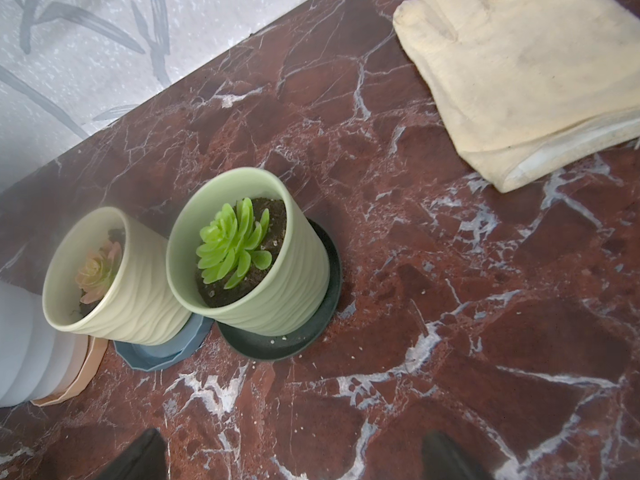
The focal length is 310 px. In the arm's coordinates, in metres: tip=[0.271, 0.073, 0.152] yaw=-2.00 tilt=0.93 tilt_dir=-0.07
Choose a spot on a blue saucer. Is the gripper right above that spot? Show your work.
Blue saucer: at (146, 358)
Spot straight below the gripper: (381, 420)
Error right in the image ≈ -0.231 m
Error up in the image ≈ 0.048 m
Image right, in the arm's axes = (cos(yaw), sin(yaw)) = (cos(-2.00), sin(-2.00)) = (-0.416, -0.909)
Image up, in the arm's axes = (-sin(yaw), cos(yaw)) = (0.909, -0.416)
Move = error right * image right + error up * image up = -0.231 * (-0.416, -0.909) + 0.048 * (0.909, -0.416) = (0.140, 0.190) m
Target = tip + move = (0.271, 0.073) + (0.140, 0.190) = (0.411, 0.263) m
Distance to move = sqrt(0.140^2 + 0.190^2) = 0.236 m
Lined up (within 0.02 m)? 0.236 >= 0.02, so no
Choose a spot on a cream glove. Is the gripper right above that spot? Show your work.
Cream glove: at (551, 76)
Spot straight below the gripper: (381, 420)
Error right in the image ≈ 0.155 m
Error up in the image ≈ 0.235 m
Image right, in the arm's axes = (cos(yaw), sin(yaw)) = (cos(-2.00), sin(-2.00)) = (-0.416, -0.909)
Image up, in the arm's axes = (-sin(yaw), cos(yaw)) = (0.909, -0.416)
Move = error right * image right + error up * image up = 0.155 * (-0.416, -0.909) + 0.235 * (0.909, -0.416) = (0.149, -0.239) m
Target = tip + move = (0.271, 0.073) + (0.149, -0.239) = (0.420, -0.166) m
Distance to move = sqrt(0.149^2 + (-0.239)^2) = 0.282 m
Lined up (within 0.02 m)? 0.282 >= 0.02, so no
